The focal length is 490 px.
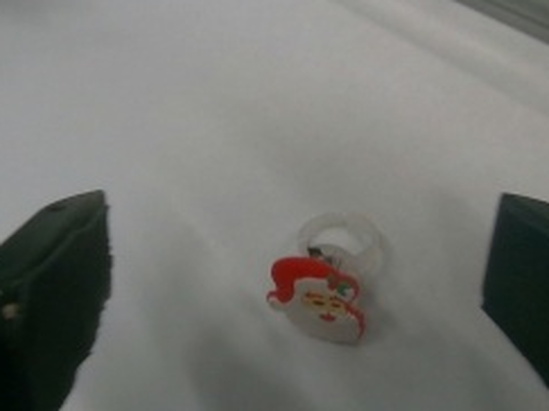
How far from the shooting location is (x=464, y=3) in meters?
0.172

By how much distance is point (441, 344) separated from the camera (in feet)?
0.389

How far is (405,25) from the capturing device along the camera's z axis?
0.171 meters

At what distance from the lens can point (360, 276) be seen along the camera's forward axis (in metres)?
0.129

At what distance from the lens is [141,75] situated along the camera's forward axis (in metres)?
0.174

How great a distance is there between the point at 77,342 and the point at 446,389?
0.267 ft

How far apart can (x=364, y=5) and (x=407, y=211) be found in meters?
0.085

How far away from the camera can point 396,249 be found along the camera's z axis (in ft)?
0.432

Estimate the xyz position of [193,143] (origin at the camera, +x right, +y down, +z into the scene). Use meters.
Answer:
(-0.026, -0.020, 0.156)

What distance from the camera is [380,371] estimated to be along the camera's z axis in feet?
0.385

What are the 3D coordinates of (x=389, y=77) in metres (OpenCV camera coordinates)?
(0.037, -0.041, 0.160)

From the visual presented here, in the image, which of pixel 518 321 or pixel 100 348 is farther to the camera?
pixel 100 348

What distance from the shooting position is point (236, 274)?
0.133 m

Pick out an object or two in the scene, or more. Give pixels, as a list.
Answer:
- small Santa-face ring (321,299)

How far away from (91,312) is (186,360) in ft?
0.147

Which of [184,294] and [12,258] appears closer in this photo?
[12,258]

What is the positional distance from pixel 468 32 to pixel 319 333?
11.4cm

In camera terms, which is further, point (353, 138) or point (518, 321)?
point (353, 138)
